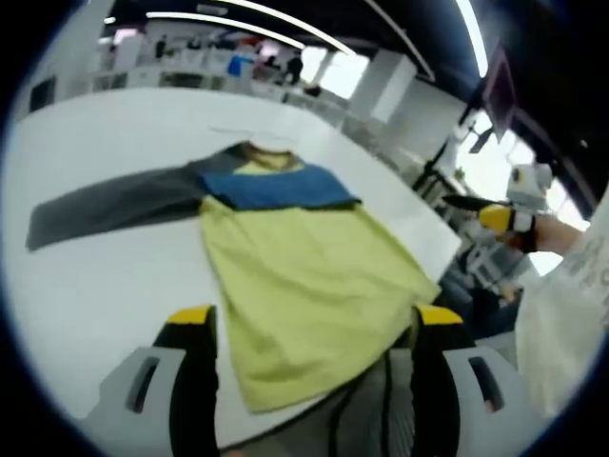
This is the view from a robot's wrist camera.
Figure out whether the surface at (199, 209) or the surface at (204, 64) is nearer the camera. the surface at (199, 209)
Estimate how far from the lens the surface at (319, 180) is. 0.427 m
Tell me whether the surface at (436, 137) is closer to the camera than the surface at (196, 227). no
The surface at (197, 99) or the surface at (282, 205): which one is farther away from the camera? the surface at (197, 99)
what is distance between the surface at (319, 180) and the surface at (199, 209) 0.261 m
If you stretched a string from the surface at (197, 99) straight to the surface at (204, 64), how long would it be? 1.711 m
